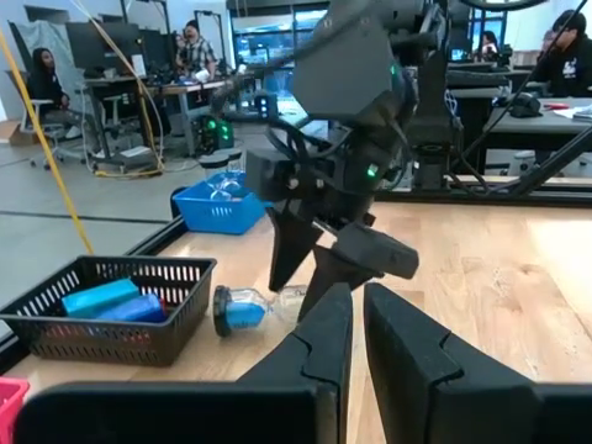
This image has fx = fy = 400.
Q1. Depth check: is the hourglass located at x=250, y=306 in front of point x=450, y=371 from the camera's point of view?
A1. no

Q2. Estimate depth: point x=54, y=131. Measure in millimetres. Leave out the unit.
A2. 4376

Q3. Depth reading at point x=267, y=305? Measure in millimetres. Leave out the unit.
A3. 415

